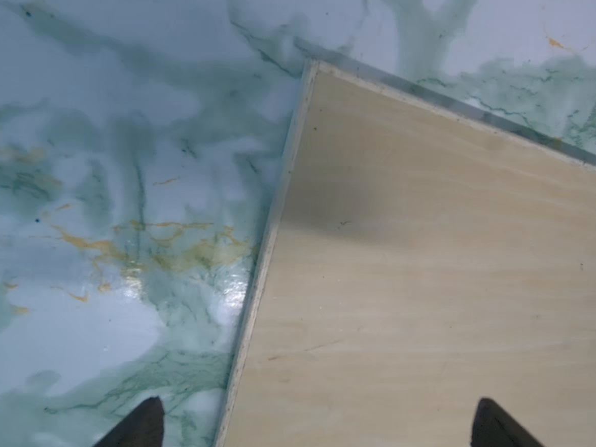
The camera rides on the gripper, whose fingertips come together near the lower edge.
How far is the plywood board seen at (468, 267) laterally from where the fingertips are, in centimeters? 7.2 centimeters to the right
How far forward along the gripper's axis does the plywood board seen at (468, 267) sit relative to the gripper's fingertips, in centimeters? 6.9 centimeters
